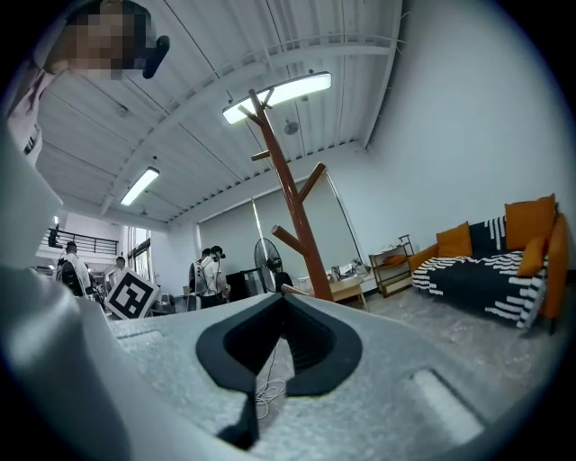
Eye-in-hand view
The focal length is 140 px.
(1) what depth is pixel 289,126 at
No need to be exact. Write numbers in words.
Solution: Five feet
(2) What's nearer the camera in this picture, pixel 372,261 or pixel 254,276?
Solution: Pixel 372,261
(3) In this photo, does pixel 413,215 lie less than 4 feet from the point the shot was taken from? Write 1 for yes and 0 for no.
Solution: 0
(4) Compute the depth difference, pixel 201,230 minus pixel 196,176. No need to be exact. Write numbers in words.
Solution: Four feet
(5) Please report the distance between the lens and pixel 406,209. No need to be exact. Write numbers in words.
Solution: Six feet
